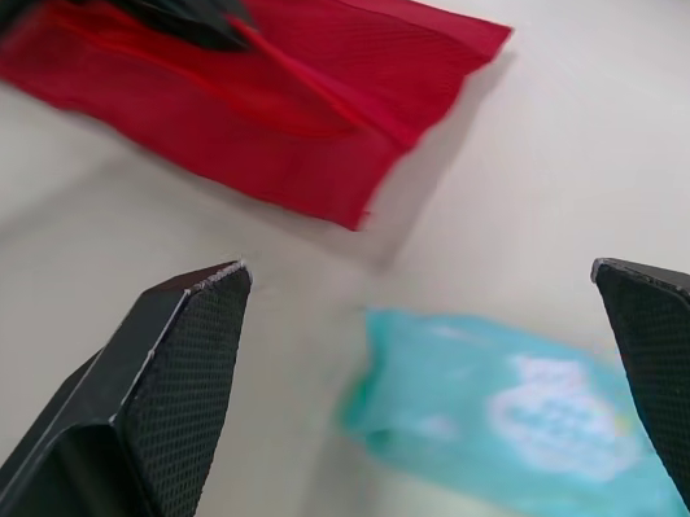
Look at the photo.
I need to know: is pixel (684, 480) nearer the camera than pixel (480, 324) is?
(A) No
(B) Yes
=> (B)
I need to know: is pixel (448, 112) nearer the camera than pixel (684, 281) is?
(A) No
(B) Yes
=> (A)
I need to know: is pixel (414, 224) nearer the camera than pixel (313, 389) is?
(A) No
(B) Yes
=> (A)
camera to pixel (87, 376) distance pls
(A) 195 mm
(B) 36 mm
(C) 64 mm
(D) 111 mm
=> (C)
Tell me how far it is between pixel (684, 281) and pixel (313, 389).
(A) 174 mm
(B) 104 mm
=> (B)
